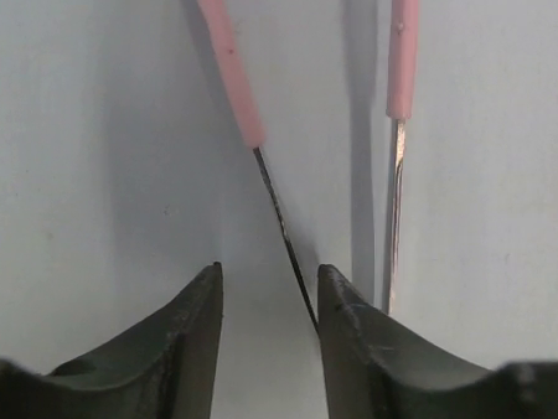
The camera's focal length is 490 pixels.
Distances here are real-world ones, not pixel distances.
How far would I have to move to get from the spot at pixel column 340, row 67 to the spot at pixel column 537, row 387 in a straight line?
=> About 12.6 centimeters
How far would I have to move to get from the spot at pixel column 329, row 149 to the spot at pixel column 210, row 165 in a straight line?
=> About 3.7 centimeters
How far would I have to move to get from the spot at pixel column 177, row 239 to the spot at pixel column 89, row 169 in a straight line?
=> About 3.3 centimeters
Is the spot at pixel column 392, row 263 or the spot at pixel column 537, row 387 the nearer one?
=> The spot at pixel column 537, row 387
